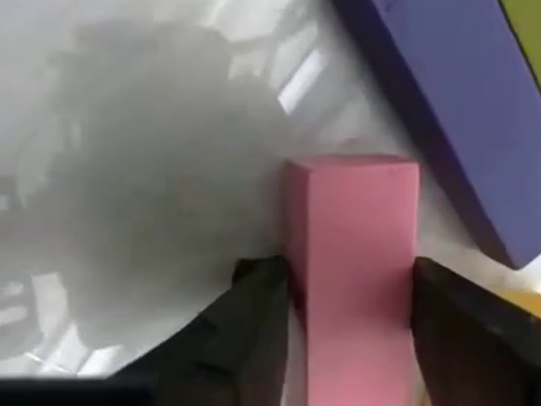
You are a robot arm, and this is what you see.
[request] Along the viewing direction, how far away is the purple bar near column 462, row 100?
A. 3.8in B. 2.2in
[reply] A
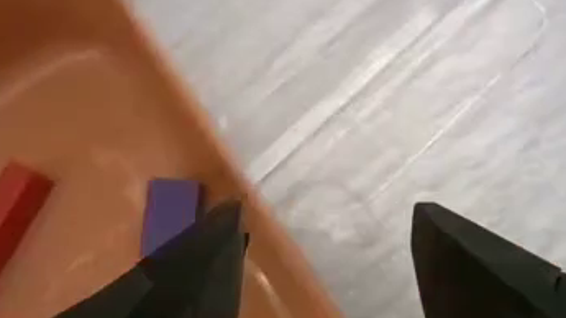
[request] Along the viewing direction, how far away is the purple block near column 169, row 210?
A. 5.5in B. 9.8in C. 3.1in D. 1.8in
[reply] B
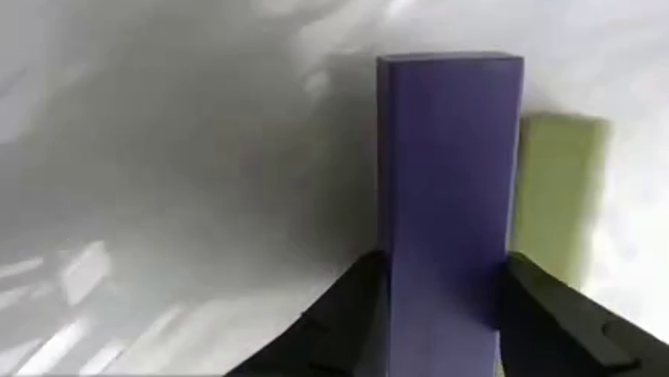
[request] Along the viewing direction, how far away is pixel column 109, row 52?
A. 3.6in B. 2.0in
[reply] A
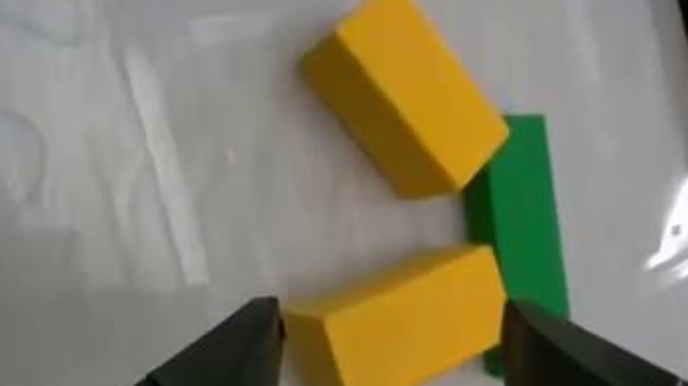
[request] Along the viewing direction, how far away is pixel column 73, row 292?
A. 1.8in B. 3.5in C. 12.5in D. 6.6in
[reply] D
